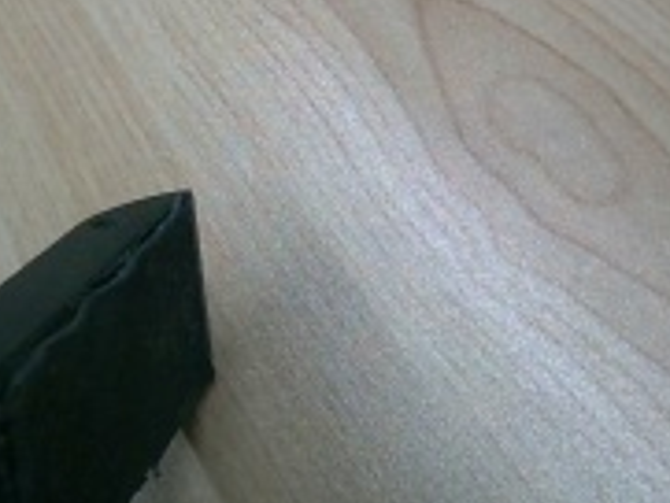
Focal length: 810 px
**Question:** Which is closer: point x=316, y=68, point x=616, y=497?
**Answer:** point x=616, y=497

**Question:** Compute the depth of point x=124, y=79 in camera coordinates. (Unit: mm)
**Answer:** 125 millimeters

**Question:** Is point x=475, y=57 nearer to the point the photo was taken from than point x=453, y=460? True or false?
**Answer:** false

